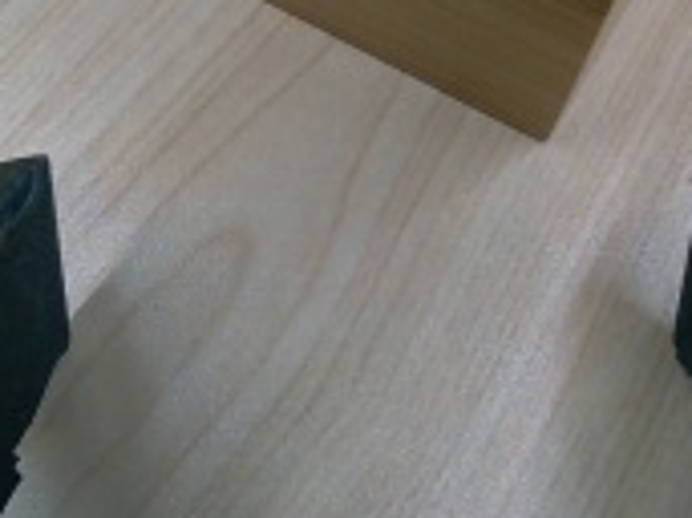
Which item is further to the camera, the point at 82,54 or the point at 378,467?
the point at 82,54

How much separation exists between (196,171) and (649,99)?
6.0 centimetres

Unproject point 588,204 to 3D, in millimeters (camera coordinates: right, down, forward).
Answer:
(30, -7, 110)

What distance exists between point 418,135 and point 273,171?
0.02 m

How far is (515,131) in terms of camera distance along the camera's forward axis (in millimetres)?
114

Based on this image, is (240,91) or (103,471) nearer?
(103,471)

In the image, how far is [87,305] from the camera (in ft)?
0.33

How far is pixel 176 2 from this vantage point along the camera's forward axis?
0.393ft

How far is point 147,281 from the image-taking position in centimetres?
10.3

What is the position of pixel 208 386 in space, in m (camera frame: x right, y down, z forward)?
(-0.015, 0.014, 0.098)

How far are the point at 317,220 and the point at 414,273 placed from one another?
1.3cm

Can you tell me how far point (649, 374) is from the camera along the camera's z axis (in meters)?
0.10

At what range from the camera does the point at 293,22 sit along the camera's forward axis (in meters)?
0.12

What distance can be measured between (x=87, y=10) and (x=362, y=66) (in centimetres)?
3.9

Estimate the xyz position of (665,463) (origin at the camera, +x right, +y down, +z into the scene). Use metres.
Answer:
(0.035, 0.022, 0.097)

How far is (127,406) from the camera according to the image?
3.80 inches

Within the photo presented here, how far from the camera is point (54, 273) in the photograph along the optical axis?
89mm

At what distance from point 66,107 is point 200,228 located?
2.5 cm

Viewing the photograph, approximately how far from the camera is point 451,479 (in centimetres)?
9.5

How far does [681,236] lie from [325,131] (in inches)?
1.81

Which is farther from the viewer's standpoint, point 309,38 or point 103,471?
point 309,38
